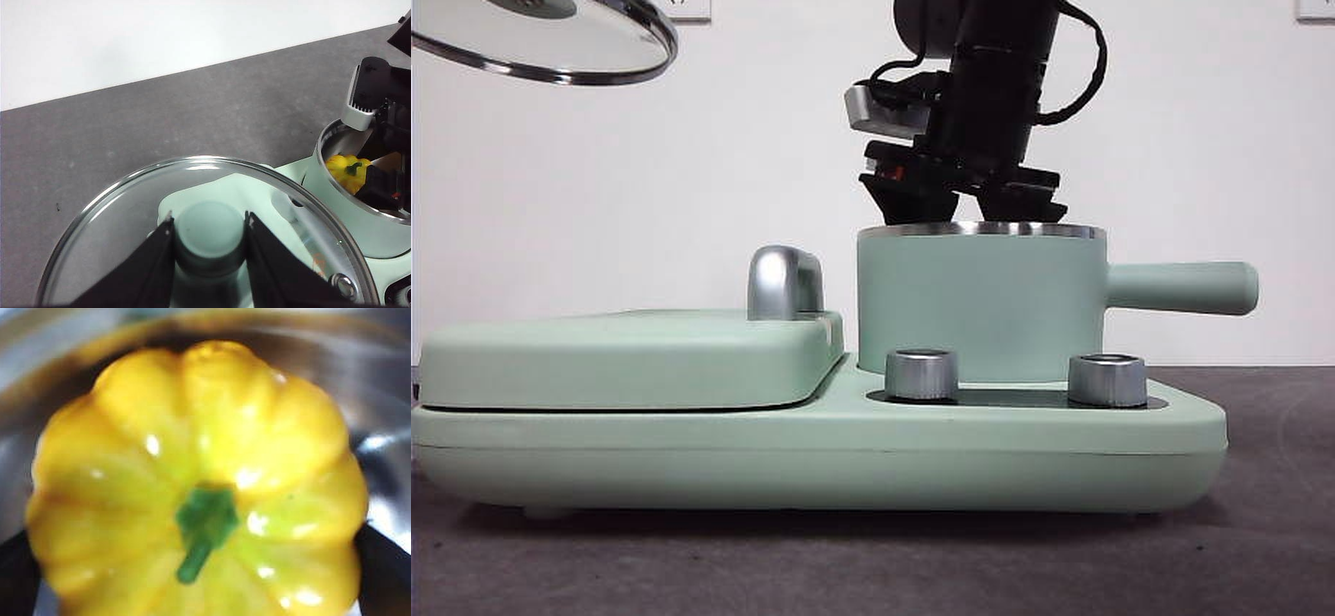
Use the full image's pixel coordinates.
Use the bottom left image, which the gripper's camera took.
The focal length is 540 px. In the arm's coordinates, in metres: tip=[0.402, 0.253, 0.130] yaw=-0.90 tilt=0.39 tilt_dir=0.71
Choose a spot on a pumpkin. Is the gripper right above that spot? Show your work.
Pumpkin: pixel (203, 516)
Where the gripper would land: (198, 542)
Gap right in the image ≈ 0.001 m
Gap up in the image ≈ 0.011 m
Image right, in the arm's axes = (cos(yaw), sin(yaw)) = (cos(-0.90), sin(-0.90)) = (0.622, -0.783)
Image up, in the arm's axes = (-sin(yaw), cos(yaw)) = (0.783, 0.622)
Move = gap right × image right + gap up × image up = 0.001 × (0.622, -0.783) + 0.011 × (0.783, 0.622) = (0.009, 0.006) m
Target = tip + move = (0.402, 0.253) + (0.009, 0.006) = (0.411, 0.259) m
Distance to move = √(0.009² + 0.006²) = 0.011 m
Lined up (within 0.02 m)? 0.011 < 0.02, so yes
